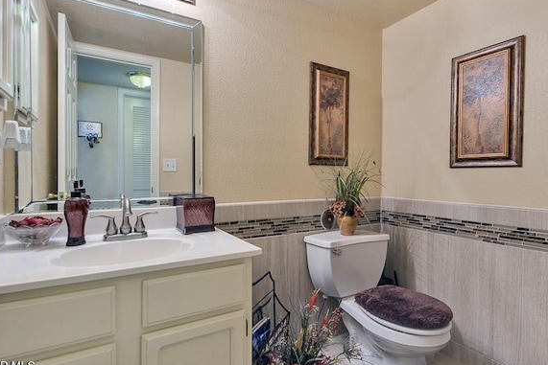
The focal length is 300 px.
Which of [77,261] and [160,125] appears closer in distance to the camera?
[77,261]

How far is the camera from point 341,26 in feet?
6.54

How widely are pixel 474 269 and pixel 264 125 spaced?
55.6 inches

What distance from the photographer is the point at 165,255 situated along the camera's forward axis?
1.25 meters

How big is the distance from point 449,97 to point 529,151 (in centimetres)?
52

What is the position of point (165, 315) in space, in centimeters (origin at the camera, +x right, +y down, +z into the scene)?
(-33, 40, 92)

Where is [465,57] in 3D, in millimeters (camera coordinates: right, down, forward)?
(1084, -706, 1723)

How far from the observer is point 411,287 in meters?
2.02

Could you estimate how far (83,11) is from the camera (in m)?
1.31

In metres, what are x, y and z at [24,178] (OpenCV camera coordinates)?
(-1.00, -0.02, 1.21)

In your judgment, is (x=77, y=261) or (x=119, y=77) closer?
(x=77, y=261)

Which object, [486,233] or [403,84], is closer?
[486,233]

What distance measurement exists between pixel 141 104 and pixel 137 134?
145 mm

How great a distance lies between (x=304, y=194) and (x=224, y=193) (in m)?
0.53

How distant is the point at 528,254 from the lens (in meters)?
1.49

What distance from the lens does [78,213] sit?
3.80 feet

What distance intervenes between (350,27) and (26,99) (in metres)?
1.86

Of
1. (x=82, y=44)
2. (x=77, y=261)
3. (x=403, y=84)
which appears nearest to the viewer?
(x=77, y=261)

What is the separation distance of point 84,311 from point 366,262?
1.41 m

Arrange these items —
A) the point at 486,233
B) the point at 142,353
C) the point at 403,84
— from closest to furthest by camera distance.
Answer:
the point at 142,353, the point at 486,233, the point at 403,84

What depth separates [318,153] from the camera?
1916mm

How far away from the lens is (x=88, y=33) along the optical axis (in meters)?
1.34

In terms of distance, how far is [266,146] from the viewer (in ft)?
5.69
